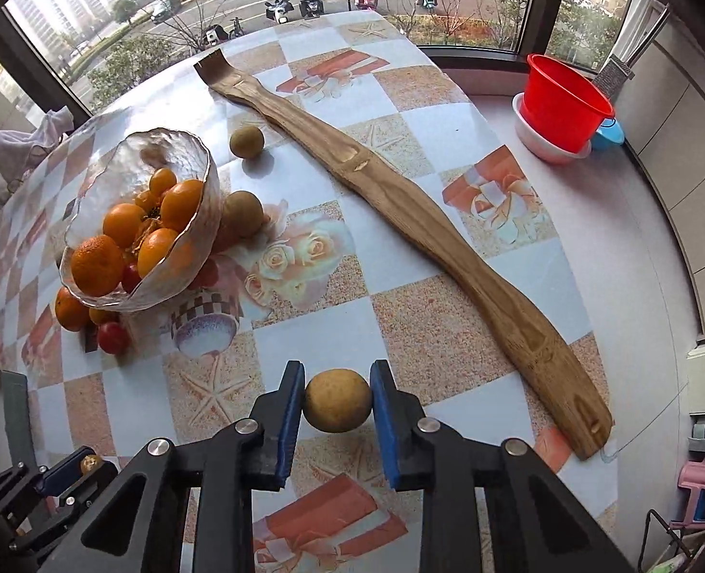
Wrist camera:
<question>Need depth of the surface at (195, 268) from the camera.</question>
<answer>145 mm</answer>
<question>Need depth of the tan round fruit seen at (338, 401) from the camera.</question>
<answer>106 mm</answer>
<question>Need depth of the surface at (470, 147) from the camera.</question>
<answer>177 mm</answer>
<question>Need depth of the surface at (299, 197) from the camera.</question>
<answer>177 mm</answer>
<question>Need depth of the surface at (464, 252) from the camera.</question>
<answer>146 mm</answer>
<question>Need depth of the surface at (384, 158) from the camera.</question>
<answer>180 mm</answer>
